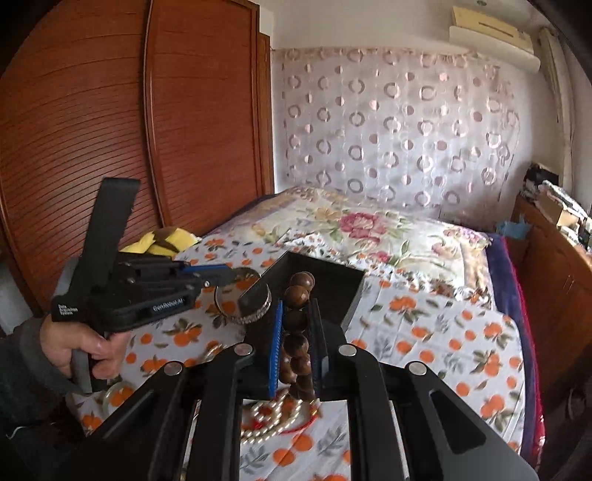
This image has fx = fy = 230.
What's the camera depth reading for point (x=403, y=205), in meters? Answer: 1.92 m
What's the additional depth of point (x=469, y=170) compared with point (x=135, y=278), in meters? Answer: 1.29 m
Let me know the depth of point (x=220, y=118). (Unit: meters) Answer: 0.99 m
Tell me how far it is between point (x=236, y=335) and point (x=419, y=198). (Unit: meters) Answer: 2.03 m
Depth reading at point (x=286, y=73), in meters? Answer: 1.78 m
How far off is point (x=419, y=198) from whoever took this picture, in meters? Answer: 1.81 m
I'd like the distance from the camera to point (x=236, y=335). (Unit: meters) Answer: 0.29 m
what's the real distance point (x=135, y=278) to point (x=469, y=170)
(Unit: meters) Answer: 2.17 m
